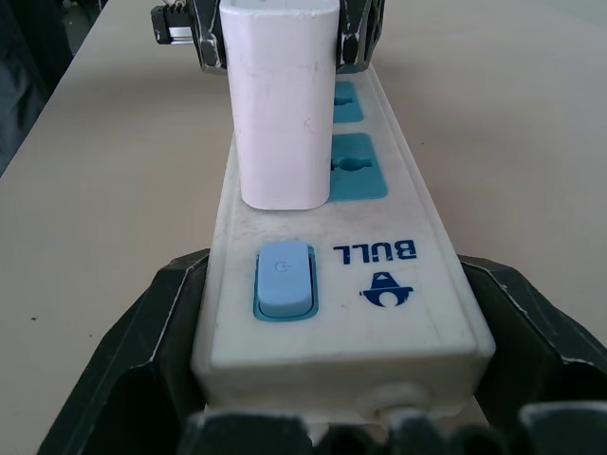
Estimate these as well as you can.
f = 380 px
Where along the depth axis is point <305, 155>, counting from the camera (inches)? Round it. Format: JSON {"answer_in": 3}
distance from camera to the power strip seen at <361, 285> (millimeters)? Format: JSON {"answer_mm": 78}
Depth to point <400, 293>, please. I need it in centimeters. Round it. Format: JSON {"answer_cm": 8}
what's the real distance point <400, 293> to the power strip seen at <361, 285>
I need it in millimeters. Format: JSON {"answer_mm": 8}
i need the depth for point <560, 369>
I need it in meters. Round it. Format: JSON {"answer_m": 0.06}
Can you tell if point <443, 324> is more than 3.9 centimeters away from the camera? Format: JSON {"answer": true}
